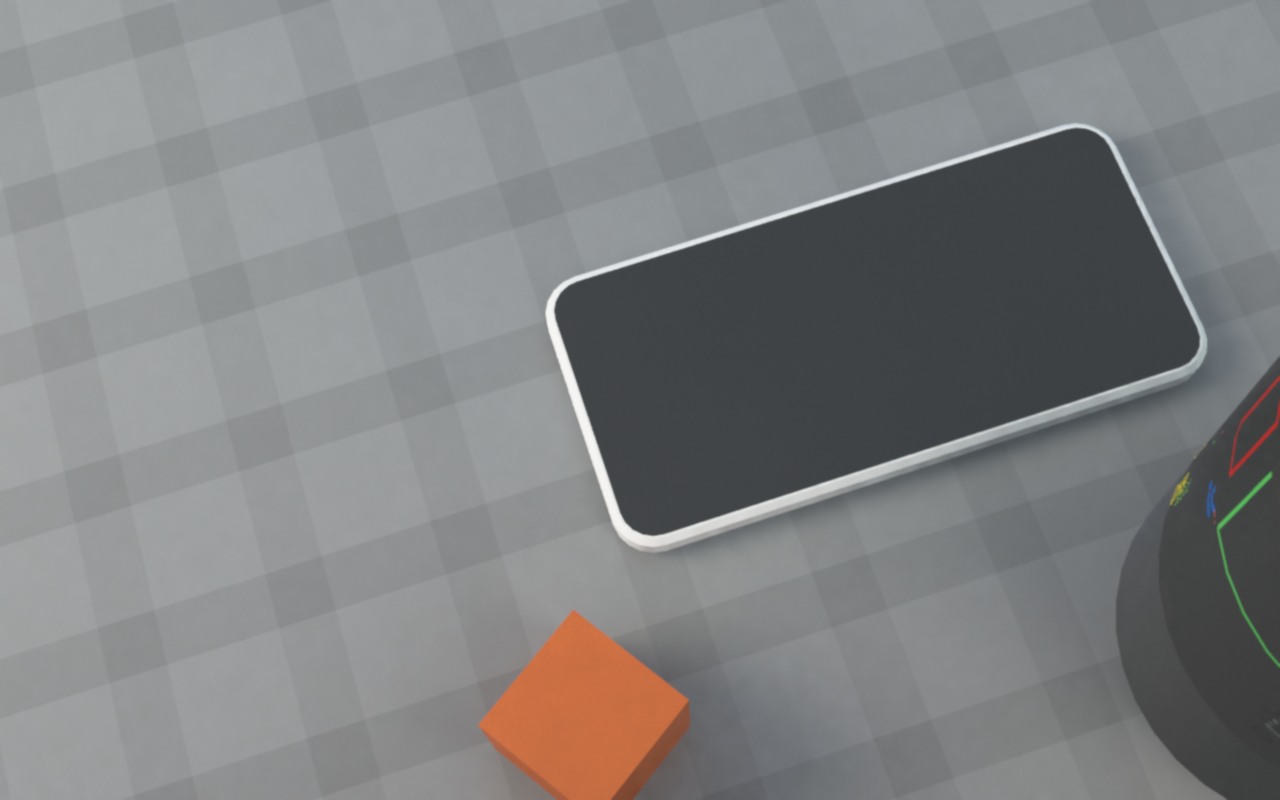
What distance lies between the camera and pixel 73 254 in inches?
16.99

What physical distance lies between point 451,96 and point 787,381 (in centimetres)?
11.9

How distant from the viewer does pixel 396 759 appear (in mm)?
384

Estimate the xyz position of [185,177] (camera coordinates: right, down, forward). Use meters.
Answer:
(-0.116, -0.057, 0.438)

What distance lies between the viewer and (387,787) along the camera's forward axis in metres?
0.382

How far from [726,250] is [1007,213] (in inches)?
2.72

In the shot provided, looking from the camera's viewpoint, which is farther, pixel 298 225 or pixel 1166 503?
pixel 298 225

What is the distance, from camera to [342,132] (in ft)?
1.447

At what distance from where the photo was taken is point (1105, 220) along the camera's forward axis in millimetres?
415

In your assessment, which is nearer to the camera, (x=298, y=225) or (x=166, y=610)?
(x=166, y=610)

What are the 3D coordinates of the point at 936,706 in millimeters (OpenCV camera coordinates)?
(66, 69, 384)

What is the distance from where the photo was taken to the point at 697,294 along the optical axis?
0.412 meters

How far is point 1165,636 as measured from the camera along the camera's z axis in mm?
351

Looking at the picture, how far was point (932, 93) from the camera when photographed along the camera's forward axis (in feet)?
1.439

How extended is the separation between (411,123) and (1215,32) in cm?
20.9

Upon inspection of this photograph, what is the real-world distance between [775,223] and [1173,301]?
0.316 feet

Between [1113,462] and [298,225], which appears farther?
[298,225]
